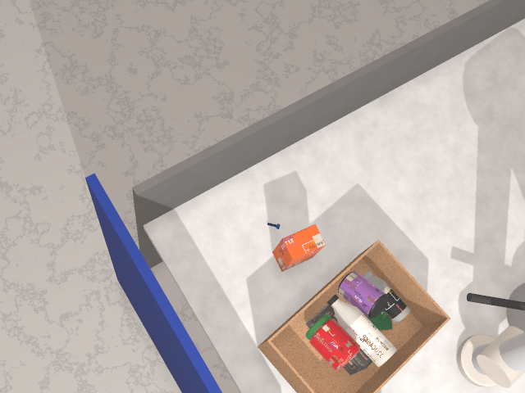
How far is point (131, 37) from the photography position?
8.791 feet

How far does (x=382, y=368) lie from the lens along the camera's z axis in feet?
5.816

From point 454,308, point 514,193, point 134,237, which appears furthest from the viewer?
point 134,237

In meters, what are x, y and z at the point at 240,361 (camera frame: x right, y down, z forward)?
(-0.055, 0.421, 1.761)

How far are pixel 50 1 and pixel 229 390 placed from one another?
1620 mm

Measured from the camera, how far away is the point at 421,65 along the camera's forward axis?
1971 millimetres

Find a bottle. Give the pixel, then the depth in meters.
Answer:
(362, 331), 1.661 meters

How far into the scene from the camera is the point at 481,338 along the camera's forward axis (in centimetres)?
183.3

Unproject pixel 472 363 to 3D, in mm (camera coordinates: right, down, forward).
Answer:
(551, 437, 1809)

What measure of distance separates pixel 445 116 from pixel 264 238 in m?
0.671

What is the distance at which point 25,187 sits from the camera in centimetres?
244.9

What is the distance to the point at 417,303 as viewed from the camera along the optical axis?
5.840 feet

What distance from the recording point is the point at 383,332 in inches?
72.14

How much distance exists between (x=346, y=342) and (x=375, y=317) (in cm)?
16.5

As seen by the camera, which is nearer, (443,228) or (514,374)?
(514,374)

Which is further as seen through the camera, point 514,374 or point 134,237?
point 134,237

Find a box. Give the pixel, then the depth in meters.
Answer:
[299,247], 1.703 meters

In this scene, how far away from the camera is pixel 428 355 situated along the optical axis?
6.020 ft

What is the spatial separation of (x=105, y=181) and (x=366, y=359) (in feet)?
4.048
